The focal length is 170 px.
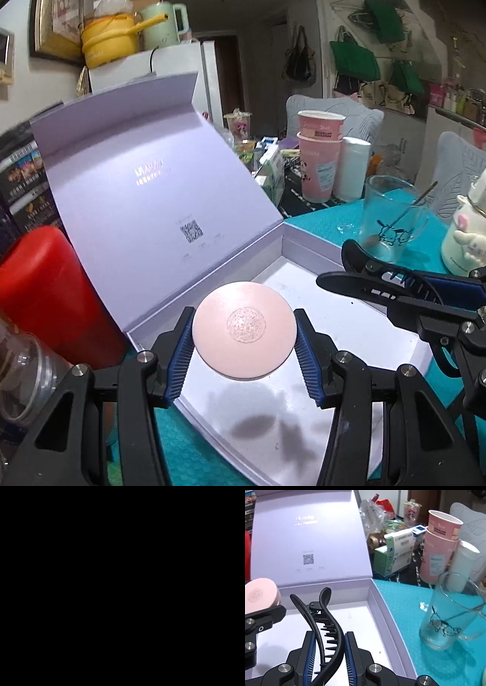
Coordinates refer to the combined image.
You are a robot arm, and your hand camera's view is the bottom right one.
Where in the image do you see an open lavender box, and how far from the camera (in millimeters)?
(390, 624), 239 millimeters

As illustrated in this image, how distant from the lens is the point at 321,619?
12.2cm

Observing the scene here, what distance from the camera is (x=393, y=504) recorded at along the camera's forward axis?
0.888 meters

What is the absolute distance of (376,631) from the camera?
0.908 feet

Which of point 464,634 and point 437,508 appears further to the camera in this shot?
point 437,508

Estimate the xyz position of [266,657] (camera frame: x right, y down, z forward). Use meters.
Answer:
(-0.150, 0.110, 0.208)

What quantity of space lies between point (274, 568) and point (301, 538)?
2.95 inches

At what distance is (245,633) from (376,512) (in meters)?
0.424

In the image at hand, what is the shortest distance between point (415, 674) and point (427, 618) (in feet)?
0.354

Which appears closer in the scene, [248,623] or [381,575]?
[248,623]

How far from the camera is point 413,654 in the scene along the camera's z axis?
25.0 centimetres

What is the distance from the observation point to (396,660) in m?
0.216

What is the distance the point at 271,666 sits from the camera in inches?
7.81

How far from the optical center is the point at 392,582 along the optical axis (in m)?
0.379

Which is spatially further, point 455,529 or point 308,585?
point 455,529

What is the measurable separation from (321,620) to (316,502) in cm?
27.8

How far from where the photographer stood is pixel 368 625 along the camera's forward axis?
28.5 cm

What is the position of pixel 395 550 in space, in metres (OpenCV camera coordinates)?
(0.073, -0.086, 0.380)
